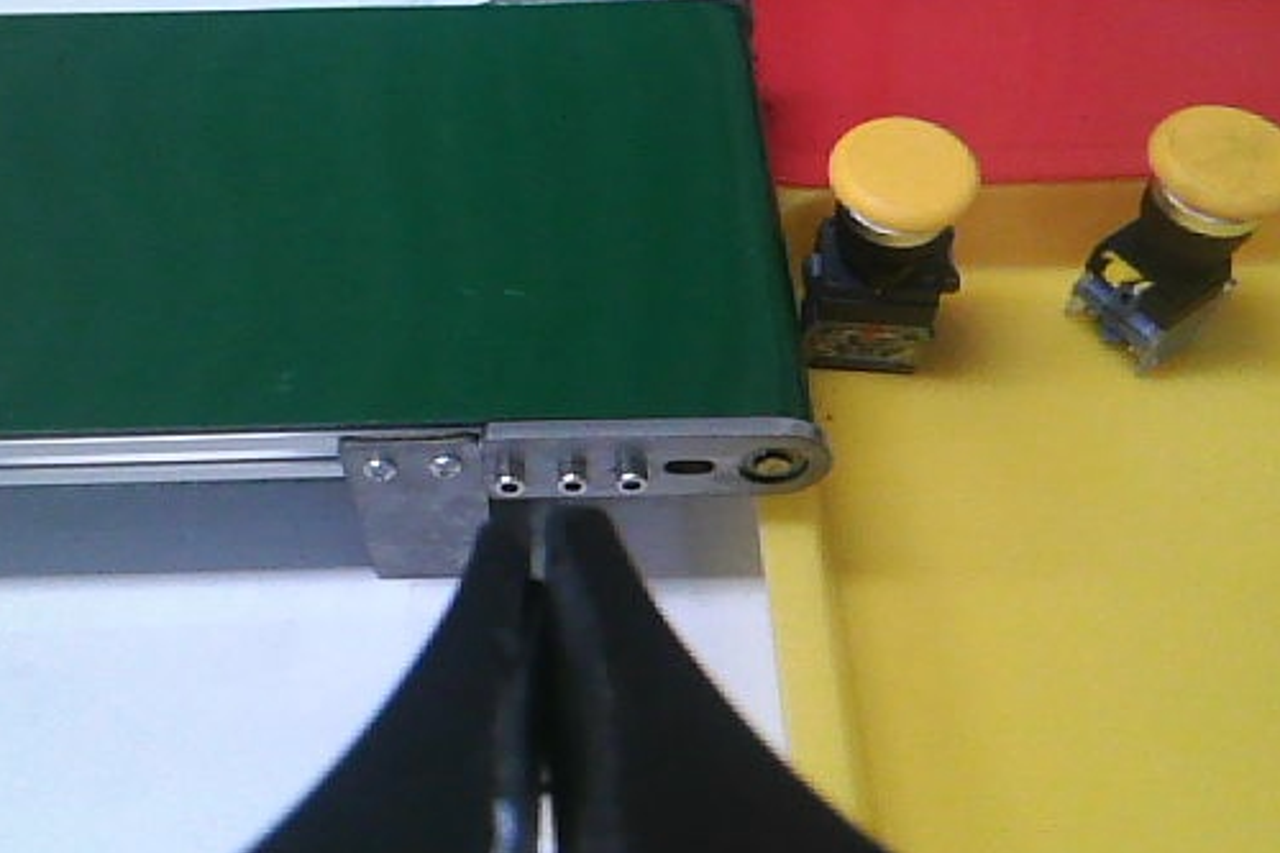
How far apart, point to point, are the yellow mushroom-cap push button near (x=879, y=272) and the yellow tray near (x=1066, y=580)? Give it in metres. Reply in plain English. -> The real-world distance between the yellow mushroom-cap push button near (x=879, y=272) and the yellow tray near (x=1066, y=580) is approximately 0.094 m.
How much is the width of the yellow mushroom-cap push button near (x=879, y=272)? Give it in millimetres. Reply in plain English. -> The yellow mushroom-cap push button near (x=879, y=272) is approximately 36 mm in width.
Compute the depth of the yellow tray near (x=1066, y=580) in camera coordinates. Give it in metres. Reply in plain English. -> In camera coordinates, the yellow tray near (x=1066, y=580) has a depth of 0.335 m.
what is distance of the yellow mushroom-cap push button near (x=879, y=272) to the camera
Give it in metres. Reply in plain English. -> Measured from the camera, the yellow mushroom-cap push button near (x=879, y=272) is 0.343 m away.
